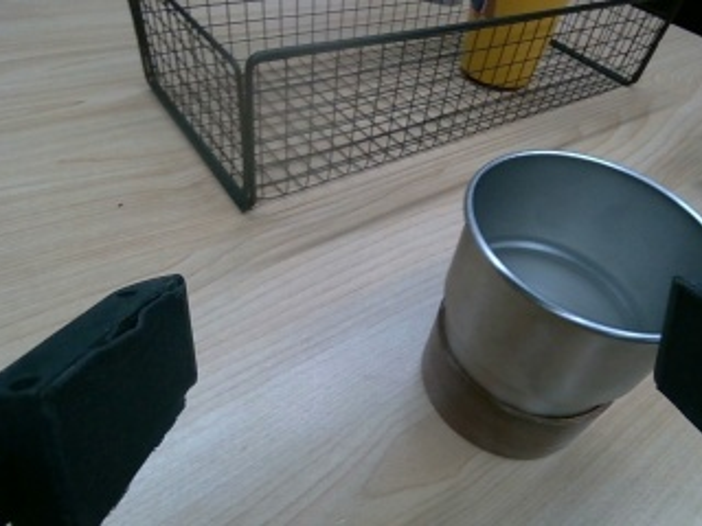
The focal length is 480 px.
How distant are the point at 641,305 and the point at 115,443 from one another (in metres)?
0.17

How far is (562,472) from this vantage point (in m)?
0.17

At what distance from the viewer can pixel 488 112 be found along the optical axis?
0.34 meters

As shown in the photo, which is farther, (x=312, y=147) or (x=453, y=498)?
(x=312, y=147)

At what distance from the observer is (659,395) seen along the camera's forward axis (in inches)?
7.64

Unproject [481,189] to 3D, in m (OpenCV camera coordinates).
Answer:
(0.043, -0.024, 0.153)

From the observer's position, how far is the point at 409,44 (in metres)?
0.41

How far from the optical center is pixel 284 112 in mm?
313

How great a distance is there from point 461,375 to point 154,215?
166mm

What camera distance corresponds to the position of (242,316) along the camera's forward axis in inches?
8.01

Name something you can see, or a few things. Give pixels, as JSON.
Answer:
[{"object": "wire basket", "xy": [352, 88]}, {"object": "short steel cup", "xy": [571, 296]}]

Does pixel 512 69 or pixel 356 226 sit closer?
pixel 356 226

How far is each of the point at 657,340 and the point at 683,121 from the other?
355mm

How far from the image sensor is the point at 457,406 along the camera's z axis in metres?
0.17

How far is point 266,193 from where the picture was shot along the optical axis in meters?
0.26

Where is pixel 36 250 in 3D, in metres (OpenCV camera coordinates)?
(-0.138, -0.005, 0.216)

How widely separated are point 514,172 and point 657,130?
0.28 meters

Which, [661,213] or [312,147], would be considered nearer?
[661,213]
